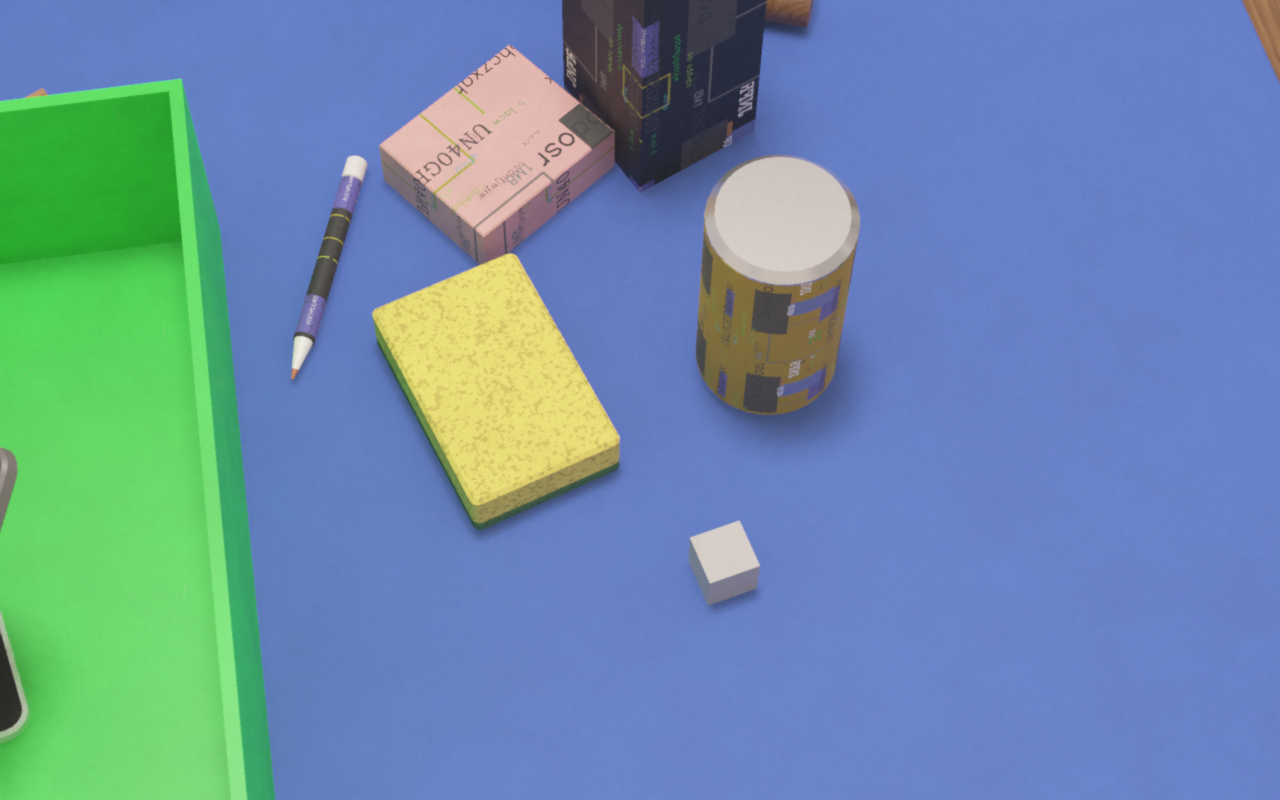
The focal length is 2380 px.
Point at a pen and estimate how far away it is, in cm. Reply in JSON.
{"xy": [327, 260], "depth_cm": 112.5}
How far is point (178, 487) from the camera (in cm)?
107.4
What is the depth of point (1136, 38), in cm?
120.8
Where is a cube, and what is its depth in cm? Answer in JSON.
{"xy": [723, 562], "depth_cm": 103.7}
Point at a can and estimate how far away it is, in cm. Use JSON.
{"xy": [774, 283], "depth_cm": 99.5}
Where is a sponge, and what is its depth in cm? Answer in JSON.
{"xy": [496, 391], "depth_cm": 107.1}
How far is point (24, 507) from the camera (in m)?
1.07
